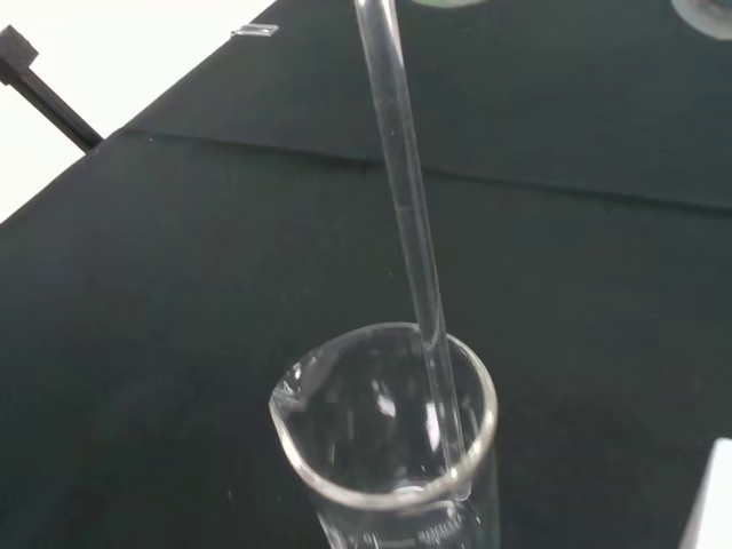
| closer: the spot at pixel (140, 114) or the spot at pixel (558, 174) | spot at pixel (558, 174) |
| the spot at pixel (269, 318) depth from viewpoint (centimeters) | 38.4 |
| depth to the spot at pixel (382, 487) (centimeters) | 26.6 |
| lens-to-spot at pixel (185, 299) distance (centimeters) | 40.7 |
